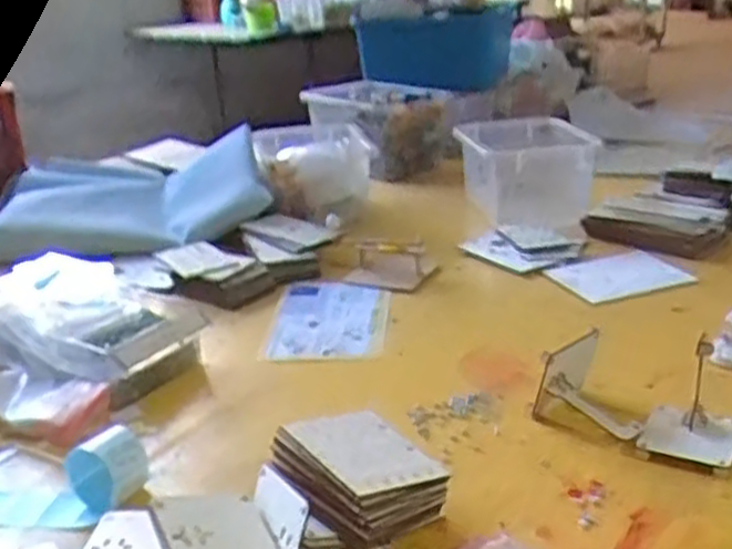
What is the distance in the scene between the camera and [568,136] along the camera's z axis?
4.380ft

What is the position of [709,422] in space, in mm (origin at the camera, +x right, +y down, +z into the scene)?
(292, 126, 693)

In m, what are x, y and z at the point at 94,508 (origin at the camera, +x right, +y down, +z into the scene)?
(-0.216, 0.187, 0.662)

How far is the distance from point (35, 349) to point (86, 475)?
0.644 feet

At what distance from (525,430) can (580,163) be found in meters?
0.669

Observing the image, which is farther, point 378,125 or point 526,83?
point 526,83

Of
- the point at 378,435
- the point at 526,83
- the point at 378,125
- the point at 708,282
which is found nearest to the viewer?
the point at 378,435

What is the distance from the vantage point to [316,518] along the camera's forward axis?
57.8cm

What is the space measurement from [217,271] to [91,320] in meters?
0.202

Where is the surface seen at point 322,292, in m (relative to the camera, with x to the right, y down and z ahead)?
(-0.055, 0.023, 1.059)

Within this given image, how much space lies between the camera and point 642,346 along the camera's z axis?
0.835 m

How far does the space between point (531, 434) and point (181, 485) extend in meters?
0.309

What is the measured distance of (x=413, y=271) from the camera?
3.541ft

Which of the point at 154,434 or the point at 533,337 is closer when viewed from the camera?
the point at 154,434

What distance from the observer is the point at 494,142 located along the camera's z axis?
1.511m

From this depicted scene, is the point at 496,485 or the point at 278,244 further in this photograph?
the point at 278,244

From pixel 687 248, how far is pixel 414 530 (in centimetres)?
64.8

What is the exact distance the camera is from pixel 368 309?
3.287ft

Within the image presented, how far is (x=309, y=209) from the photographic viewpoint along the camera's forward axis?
134.0 centimetres

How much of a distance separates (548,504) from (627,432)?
0.106 meters

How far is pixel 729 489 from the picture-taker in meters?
0.626

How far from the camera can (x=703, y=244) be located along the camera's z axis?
42.24 inches

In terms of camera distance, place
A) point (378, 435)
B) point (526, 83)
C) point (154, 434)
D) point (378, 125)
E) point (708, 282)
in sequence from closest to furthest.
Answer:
point (378, 435) → point (154, 434) → point (708, 282) → point (378, 125) → point (526, 83)
